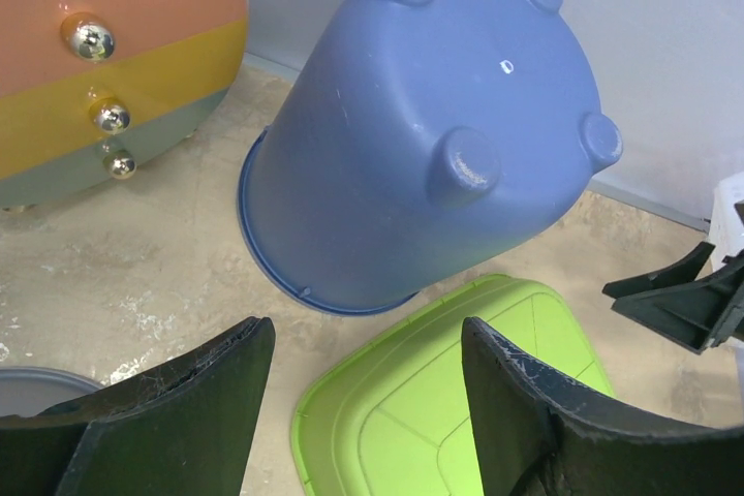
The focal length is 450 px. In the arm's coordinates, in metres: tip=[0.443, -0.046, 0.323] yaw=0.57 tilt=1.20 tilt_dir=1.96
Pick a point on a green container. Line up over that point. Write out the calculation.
Green container: pixel (380, 433)
Spot straight below the gripper: (238, 372)
Error right in the image ≈ 0.111 m
Error up in the image ≈ -0.051 m
Image right, in the arm's axes = (cos(yaw), sin(yaw)) = (cos(0.57), sin(0.57)) = (0.842, 0.540)
Image up, in the arm's axes = (-sin(yaw), cos(yaw)) = (-0.540, 0.842)
Move = error right × image right + error up × image up = 0.111 × (0.842, 0.540) + (-0.051) × (-0.540, 0.842) = (0.121, 0.017) m
New position = tip + move = (0.443, -0.046) + (0.121, 0.017) = (0.564, -0.029) m
Length of the move = √(0.121² + 0.017²) = 0.122 m
Lined up already (within 0.02 m)? 0.122 ≥ 0.02, so no
